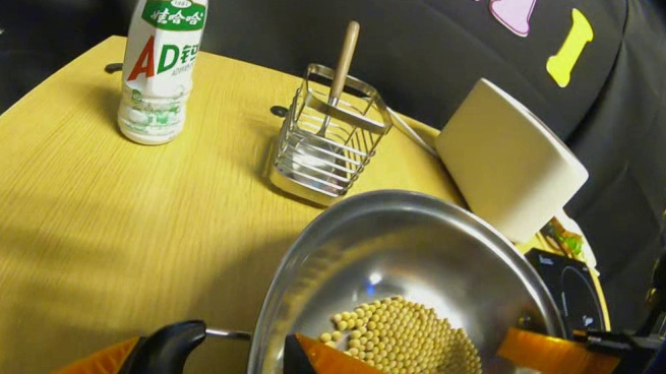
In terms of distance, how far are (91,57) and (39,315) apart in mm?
388

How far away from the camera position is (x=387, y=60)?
2.123 ft

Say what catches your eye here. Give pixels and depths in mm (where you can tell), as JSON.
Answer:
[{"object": "white toaster", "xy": [510, 158]}, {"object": "wire basket", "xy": [324, 137]}, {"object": "pot", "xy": [383, 259], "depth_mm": 234}, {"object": "milk bottle", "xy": [161, 62], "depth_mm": 196}, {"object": "yellow beans", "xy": [415, 340], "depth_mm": 219}]

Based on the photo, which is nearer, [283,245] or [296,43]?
[283,245]

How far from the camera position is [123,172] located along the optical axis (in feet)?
0.689

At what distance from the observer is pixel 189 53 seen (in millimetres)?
208

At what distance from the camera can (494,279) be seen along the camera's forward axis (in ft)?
0.836

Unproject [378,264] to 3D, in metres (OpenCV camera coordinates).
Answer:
(0.036, 0.062, 0.233)

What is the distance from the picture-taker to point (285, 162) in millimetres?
275

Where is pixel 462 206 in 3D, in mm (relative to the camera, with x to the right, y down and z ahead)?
(193, 30, 455)

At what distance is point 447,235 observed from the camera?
0.247 metres

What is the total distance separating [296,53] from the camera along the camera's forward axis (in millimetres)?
585

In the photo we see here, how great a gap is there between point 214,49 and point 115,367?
1.921ft

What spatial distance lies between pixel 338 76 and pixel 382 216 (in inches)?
6.48

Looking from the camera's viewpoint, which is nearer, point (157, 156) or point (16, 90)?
point (157, 156)

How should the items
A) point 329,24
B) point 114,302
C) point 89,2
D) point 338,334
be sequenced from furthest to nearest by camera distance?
point 329,24
point 89,2
point 338,334
point 114,302

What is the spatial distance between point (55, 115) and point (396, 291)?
0.342 m

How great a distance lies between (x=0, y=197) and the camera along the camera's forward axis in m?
0.132
